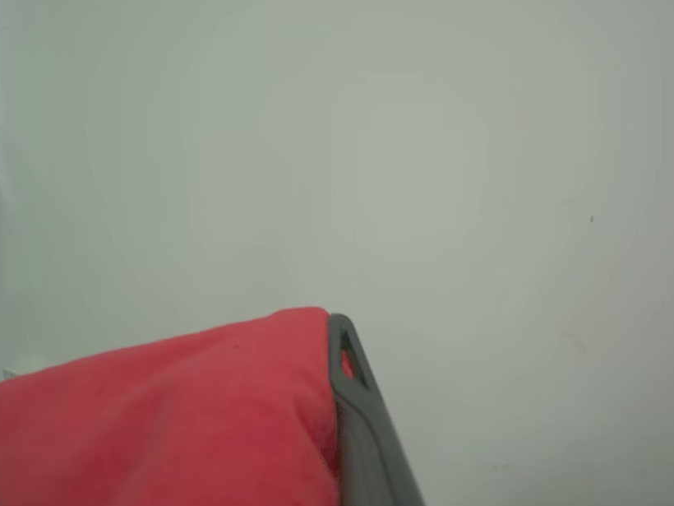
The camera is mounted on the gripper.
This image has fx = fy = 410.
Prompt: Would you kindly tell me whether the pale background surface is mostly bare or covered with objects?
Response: Mostly bare.

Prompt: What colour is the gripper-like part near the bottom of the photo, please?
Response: Dark grey.

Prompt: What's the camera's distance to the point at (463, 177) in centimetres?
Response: 54.3 cm

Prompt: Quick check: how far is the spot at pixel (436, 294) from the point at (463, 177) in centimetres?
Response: 16.4 cm

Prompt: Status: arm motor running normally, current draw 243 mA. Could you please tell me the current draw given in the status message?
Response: The current draw is 243 mA.

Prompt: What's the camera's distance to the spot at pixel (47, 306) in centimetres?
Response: 85.1 cm

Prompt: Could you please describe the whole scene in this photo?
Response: A soft red fabric item fills the lower left, with a grey gripper-like part right beside it. Behind them is a plain, pale grey-green surface with a few faint marks.

